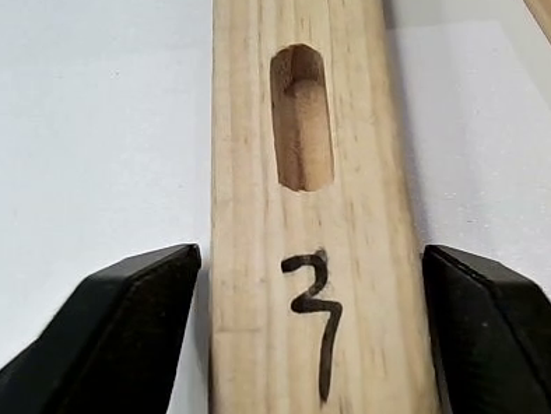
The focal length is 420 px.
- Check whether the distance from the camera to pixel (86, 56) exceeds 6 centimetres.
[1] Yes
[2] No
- [1] Yes
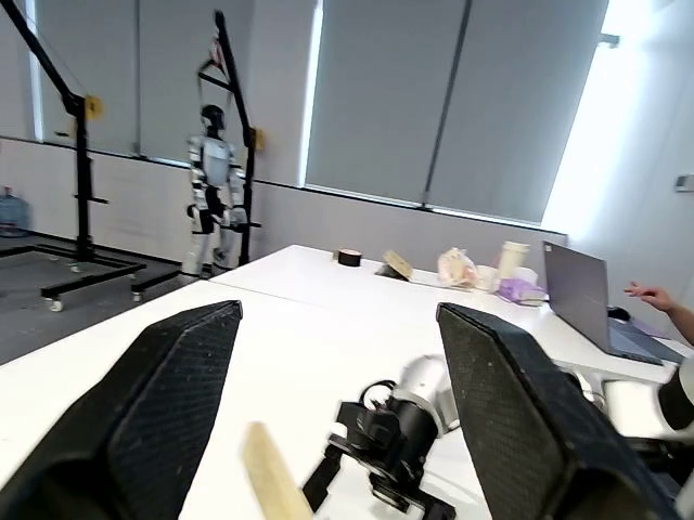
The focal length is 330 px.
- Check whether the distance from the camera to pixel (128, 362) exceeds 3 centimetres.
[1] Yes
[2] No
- [1] Yes
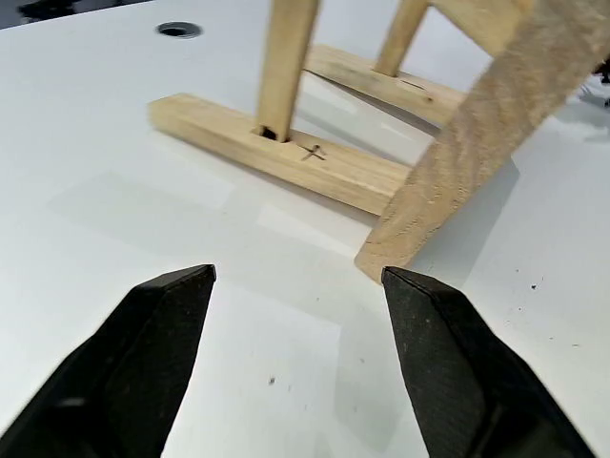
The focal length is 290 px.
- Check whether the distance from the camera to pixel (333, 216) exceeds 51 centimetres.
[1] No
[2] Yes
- [1] No
